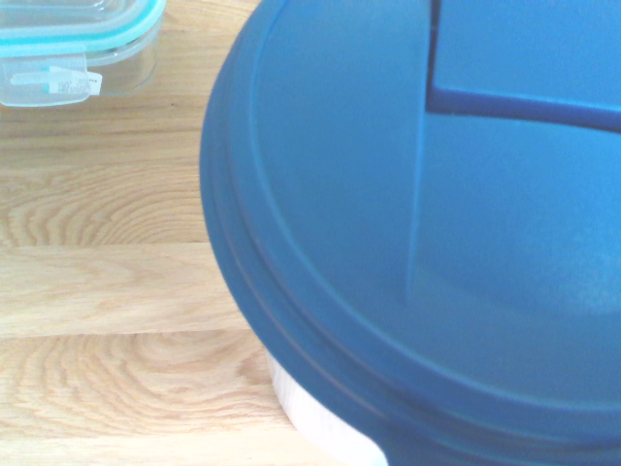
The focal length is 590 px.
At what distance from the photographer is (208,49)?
38.6cm

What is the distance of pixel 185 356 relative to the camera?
1.011 feet

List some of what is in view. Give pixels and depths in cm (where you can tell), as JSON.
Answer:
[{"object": "teal-rimmed container", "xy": [78, 44], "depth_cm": 30.3}, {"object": "blue lid", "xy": [437, 243]}]

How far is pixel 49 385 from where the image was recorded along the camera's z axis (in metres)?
0.298

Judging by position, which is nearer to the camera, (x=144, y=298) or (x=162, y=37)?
(x=144, y=298)

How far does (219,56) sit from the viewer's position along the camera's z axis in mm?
384

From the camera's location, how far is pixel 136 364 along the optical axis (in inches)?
12.01

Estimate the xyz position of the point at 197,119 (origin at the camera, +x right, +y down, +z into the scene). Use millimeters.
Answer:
(-70, -71, 364)

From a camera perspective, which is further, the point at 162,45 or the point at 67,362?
the point at 162,45

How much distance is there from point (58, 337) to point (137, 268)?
0.052 metres

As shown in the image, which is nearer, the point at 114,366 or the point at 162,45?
the point at 114,366

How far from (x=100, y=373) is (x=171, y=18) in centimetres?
23.3

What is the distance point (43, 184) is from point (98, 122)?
5.0 cm

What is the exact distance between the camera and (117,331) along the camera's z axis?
12.24 inches

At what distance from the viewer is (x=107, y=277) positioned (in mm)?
322

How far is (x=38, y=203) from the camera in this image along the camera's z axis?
1.100 ft

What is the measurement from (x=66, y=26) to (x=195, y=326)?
166mm

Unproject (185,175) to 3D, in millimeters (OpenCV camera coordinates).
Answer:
(-74, -35, 349)
